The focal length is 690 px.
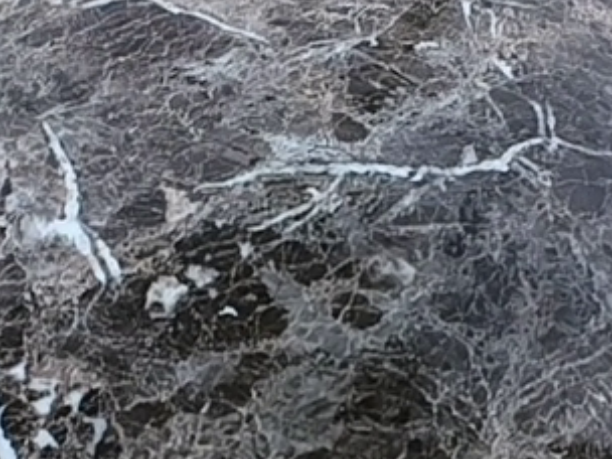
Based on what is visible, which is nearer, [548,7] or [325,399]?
[325,399]

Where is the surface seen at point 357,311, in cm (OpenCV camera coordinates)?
(1.9, 3.0, 25.2)

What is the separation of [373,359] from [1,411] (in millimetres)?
129

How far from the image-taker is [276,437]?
219 millimetres

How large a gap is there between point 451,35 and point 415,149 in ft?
0.295

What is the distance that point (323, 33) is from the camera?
32.0 cm

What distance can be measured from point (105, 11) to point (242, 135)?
86 mm

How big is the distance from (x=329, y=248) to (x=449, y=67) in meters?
0.134

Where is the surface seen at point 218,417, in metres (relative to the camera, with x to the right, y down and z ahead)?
(-0.029, 0.060, 0.216)

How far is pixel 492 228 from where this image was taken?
0.964 feet

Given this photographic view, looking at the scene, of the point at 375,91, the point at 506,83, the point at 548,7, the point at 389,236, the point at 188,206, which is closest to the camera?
the point at 188,206

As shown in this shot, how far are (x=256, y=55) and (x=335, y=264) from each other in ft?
0.342

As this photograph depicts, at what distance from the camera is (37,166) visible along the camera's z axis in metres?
0.239

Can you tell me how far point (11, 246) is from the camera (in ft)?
0.728

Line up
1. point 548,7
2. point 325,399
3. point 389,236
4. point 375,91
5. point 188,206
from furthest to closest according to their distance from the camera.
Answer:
point 548,7 → point 375,91 → point 389,236 → point 188,206 → point 325,399

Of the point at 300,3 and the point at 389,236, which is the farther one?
the point at 300,3

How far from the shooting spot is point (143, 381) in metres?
0.214

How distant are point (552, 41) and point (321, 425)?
0.917 feet

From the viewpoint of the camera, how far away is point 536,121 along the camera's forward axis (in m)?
0.342

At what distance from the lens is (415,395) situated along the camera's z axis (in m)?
0.243

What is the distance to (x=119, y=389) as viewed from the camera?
0.690 feet

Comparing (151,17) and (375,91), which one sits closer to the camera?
(151,17)

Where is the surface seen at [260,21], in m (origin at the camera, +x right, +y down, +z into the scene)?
(-0.022, -0.096, 0.311)
